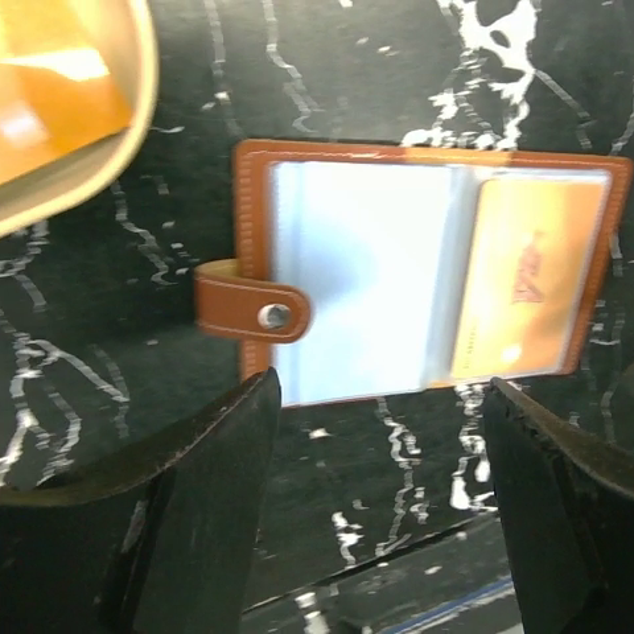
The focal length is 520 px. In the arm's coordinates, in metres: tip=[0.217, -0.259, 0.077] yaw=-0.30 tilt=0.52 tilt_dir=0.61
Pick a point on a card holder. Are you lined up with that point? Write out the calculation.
Card holder: pixel (392, 270)
Where the gripper would land: (332, 308)
Error right in the image ≈ 0.025 m
Error up in the image ≈ 0.012 m
Image right, in the arm's axes = (cos(yaw), sin(yaw)) = (cos(-0.30), sin(-0.30)) = (0.955, -0.296)
Image up, in the arm's axes = (-sin(yaw), cos(yaw)) = (0.296, 0.955)
Move = error right × image right + error up × image up = 0.025 × (0.955, -0.296) + 0.012 × (0.296, 0.955) = (0.027, 0.004) m
New position = tip + move = (0.217, -0.259) + (0.027, 0.004) = (0.244, -0.255) m
Distance to move = √(0.027² + 0.004²) = 0.027 m
Lined up (within 0.02 m)? 0.027 ≥ 0.02, so no
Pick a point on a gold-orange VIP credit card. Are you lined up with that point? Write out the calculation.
Gold-orange VIP credit card: pixel (536, 227)
Where the gripper would land: (332, 308)
Error right in the image ≈ 0.084 m
Error up in the image ≈ 0.024 m
Image right, in the arm's axes = (cos(yaw), sin(yaw)) = (cos(-0.30), sin(-0.30)) = (0.955, -0.296)
Image up, in the arm's axes = (-sin(yaw), cos(yaw)) = (0.296, 0.955)
Move = error right × image right + error up × image up = 0.084 × (0.955, -0.296) + 0.024 × (0.296, 0.955) = (0.087, -0.002) m
New position = tip + move = (0.217, -0.259) + (0.087, -0.002) = (0.304, -0.261) m
Distance to move = √(0.087² + (-0.002)²) = 0.087 m
Lined up (within 0.02 m)? 0.087 ≥ 0.02, so no
